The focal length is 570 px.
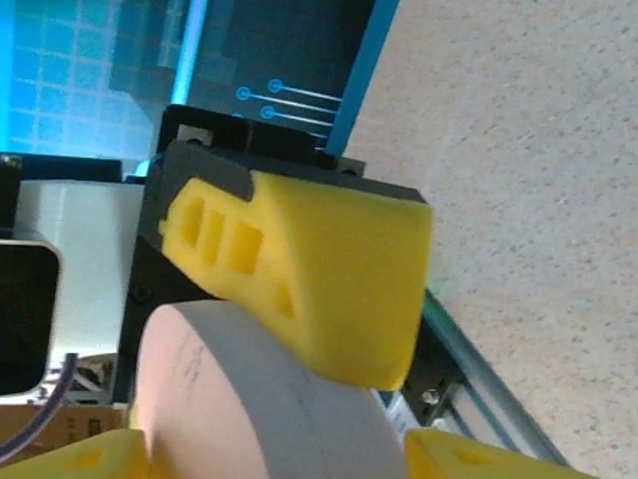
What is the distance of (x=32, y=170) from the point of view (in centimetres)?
14.7

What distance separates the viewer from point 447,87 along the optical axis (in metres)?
0.559

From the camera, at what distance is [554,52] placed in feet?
1.463

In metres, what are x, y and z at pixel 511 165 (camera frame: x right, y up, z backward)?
(0.155, 0.060, -0.474)

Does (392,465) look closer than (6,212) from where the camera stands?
Yes

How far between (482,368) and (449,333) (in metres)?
0.050

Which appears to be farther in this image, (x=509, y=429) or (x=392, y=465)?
(x=509, y=429)

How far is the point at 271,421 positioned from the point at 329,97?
73.6 cm

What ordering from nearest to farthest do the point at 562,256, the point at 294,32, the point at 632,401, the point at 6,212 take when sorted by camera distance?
the point at 6,212 → the point at 632,401 → the point at 562,256 → the point at 294,32

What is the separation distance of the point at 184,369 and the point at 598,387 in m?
0.366

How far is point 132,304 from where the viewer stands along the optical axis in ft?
0.490

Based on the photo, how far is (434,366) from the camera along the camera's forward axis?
1.689 feet

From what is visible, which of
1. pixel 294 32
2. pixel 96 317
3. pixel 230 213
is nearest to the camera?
pixel 230 213

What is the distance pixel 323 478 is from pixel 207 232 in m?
0.054

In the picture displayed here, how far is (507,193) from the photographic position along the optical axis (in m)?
0.475

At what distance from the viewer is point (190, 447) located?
83mm

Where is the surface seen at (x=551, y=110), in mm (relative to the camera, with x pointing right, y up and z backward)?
(174, 97, -442)

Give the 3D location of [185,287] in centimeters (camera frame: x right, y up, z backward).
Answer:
(-3.6, -1.3, -15.2)

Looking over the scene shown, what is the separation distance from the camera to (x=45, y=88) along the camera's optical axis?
2.127 ft

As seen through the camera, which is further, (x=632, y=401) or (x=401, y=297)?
(x=632, y=401)

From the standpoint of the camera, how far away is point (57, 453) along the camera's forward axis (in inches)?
3.00

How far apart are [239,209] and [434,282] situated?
46.1cm

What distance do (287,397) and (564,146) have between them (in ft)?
1.334
